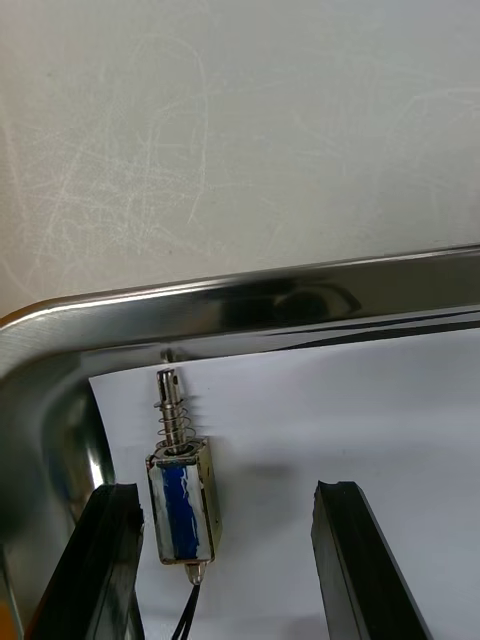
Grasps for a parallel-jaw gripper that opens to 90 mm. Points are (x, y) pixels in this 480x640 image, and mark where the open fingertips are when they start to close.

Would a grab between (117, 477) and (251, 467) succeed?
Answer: Yes

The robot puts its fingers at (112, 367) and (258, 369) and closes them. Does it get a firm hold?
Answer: No

